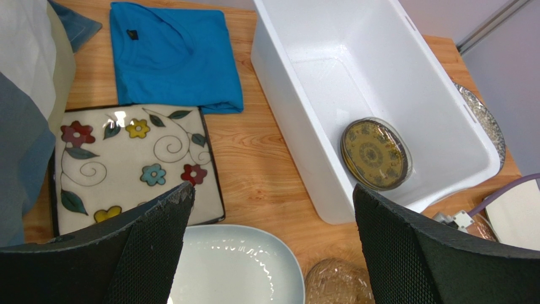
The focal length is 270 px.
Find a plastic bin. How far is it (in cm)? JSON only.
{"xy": [347, 66], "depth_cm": 64.0}
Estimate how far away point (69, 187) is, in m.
0.369
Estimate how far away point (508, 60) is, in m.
0.756
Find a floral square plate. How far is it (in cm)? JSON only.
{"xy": [133, 149], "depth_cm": 42.1}
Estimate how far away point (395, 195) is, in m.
0.533
